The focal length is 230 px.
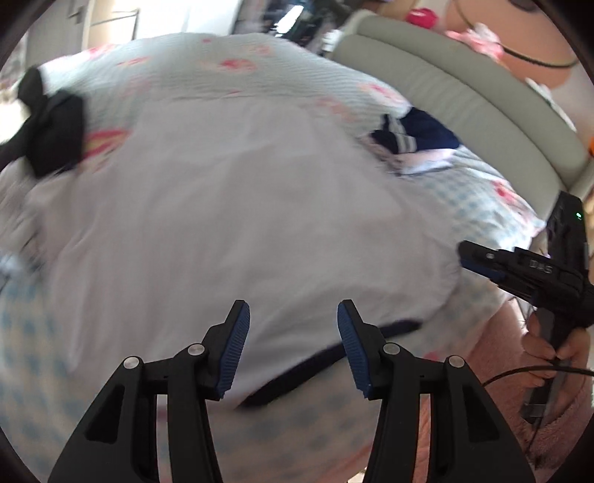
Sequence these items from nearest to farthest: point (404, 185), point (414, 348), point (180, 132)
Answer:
point (414, 348) < point (180, 132) < point (404, 185)

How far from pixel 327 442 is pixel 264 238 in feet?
0.559

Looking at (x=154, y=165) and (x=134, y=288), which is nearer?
(x=134, y=288)

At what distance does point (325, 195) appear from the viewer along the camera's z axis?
25.9 centimetres

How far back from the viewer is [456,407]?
42 mm

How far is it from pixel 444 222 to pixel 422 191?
0.272 ft

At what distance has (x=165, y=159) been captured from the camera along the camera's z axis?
0.219m

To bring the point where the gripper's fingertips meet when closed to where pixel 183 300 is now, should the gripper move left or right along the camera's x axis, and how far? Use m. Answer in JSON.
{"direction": "left", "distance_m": 0.073}

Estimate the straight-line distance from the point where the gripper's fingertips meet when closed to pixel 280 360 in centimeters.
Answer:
4.3

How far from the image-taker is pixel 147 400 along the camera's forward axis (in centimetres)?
5.6

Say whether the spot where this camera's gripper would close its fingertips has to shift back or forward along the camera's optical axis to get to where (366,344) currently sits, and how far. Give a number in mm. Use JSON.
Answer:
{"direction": "back", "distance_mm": 51}

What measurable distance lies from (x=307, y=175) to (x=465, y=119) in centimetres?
79.2

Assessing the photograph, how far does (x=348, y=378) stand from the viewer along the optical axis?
145 millimetres

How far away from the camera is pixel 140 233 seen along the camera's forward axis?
15.7 cm

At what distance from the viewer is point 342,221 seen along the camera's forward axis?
0.239 metres

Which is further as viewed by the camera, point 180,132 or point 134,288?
point 180,132

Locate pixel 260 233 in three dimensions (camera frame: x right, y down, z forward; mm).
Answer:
(-26, -11, 196)

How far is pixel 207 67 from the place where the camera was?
0.488 meters

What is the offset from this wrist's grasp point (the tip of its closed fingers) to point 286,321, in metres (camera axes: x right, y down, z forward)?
(-0.003, 0.019, 0.027)

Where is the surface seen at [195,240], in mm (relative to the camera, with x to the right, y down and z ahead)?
(-76, -5, 172)

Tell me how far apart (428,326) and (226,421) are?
0.199m

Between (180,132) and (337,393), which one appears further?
(180,132)

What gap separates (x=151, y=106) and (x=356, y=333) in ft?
1.448

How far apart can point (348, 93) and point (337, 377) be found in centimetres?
72.9

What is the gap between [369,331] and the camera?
87 millimetres

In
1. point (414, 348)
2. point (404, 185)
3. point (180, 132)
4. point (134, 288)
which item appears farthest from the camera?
point (404, 185)

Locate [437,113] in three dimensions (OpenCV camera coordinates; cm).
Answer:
(57.7, -52.4, 65.3)
